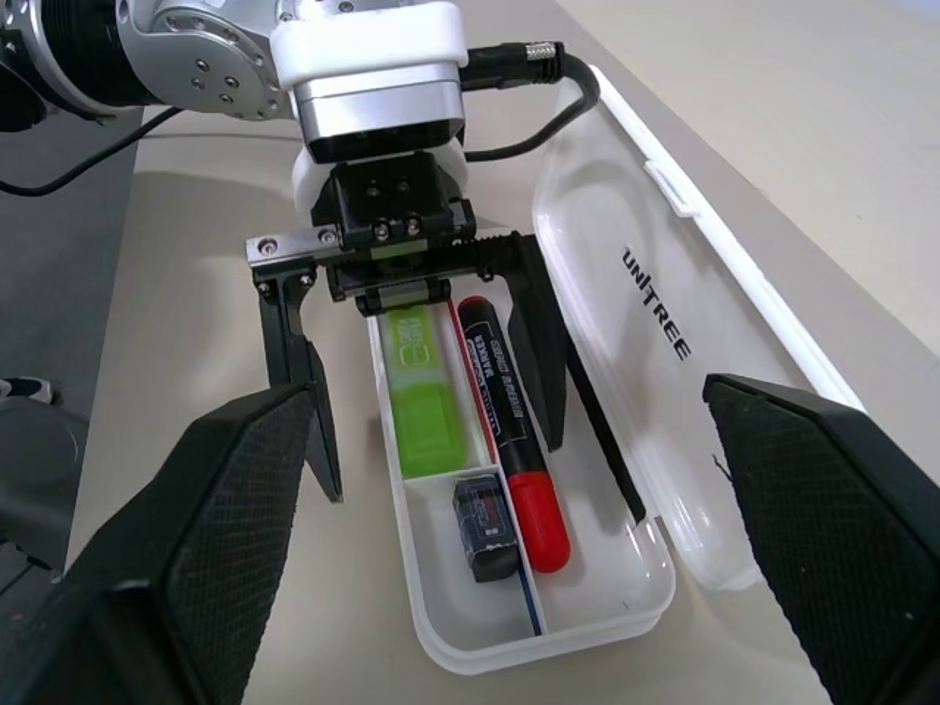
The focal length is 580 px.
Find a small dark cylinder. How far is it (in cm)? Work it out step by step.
Location: (485, 526)
Opposite edges: (472, 475), (498, 579)
Span in the image = sqrt((498 - 472)^2 + (579 - 475)^2) = 107 px
True span ≈ 3.6 cm
Depth = focal length * true span / span in the image = 580 * 3.6 / 107 = 19.5 cm
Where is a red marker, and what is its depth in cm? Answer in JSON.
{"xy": [510, 426], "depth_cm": 21.7}
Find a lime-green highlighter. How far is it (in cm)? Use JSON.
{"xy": [422, 388], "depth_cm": 22.9}
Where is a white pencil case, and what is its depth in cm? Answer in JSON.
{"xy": [586, 629], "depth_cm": 17.5}
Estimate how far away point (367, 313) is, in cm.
20.1
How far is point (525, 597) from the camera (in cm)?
19.2
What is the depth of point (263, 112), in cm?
24.0
